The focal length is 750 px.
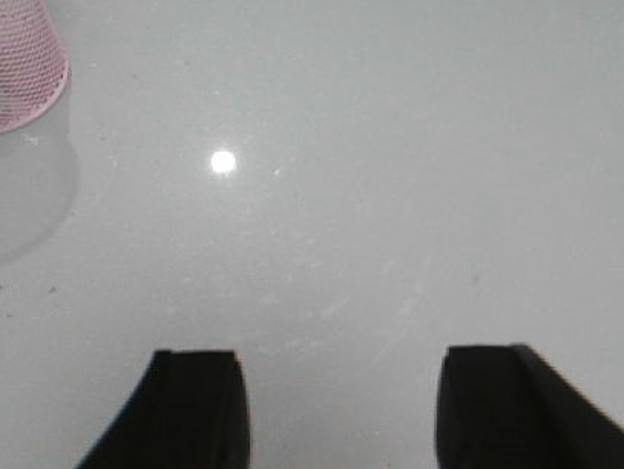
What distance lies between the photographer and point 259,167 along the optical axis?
389 mm

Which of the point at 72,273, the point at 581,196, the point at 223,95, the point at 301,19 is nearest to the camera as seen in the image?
the point at 72,273

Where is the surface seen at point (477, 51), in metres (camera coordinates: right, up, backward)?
(0.095, 0.105, -0.428)

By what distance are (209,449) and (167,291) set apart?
0.273 meters

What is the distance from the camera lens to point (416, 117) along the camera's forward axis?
0.406 m

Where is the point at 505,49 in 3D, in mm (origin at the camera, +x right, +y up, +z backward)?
(111, 106, -429)

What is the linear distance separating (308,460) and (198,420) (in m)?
0.240

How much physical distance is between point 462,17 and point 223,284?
21.6cm

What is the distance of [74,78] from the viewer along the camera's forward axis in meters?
0.413

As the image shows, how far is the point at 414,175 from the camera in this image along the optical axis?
38.8 cm

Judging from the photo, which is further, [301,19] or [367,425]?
[301,19]

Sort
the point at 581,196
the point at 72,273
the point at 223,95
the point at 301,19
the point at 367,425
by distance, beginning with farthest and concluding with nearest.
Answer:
the point at 301,19 > the point at 223,95 > the point at 581,196 > the point at 72,273 > the point at 367,425

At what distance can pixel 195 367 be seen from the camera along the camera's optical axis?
106 mm

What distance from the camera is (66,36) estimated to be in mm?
428

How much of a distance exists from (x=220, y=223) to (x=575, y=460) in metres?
0.302

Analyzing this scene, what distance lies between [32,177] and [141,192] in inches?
2.19

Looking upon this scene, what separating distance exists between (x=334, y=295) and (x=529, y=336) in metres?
0.092

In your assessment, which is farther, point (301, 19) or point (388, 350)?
point (301, 19)

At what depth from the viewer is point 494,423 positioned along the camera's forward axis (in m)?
0.095

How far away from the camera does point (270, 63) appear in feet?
1.382

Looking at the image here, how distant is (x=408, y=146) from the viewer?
1.302ft

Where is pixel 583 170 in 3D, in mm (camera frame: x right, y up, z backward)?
(142, 33, -392)

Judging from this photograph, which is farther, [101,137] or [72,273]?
[101,137]
